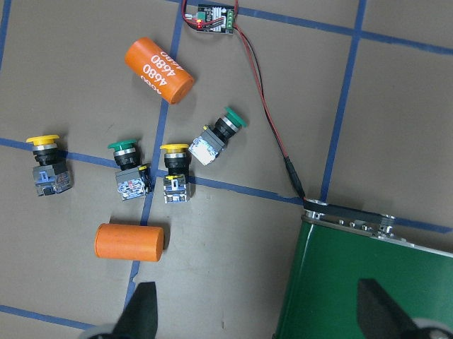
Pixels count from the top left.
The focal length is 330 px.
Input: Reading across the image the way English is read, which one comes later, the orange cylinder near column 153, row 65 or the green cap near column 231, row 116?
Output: the green cap
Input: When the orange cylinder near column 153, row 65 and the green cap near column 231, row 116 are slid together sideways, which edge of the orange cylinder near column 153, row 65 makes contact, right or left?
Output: right
